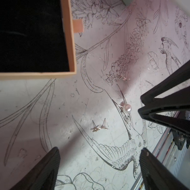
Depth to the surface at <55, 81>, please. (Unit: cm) The surface at <55, 81> sits about 11.0 cm away.
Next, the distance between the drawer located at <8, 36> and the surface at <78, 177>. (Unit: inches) The distance is about 5.6 in.
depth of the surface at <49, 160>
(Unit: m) About 0.080 m from the camera.
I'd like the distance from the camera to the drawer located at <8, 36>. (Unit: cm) It's about 7.4 cm away.
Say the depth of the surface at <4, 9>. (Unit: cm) Approximately 7.3 cm.
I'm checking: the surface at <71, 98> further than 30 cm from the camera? No
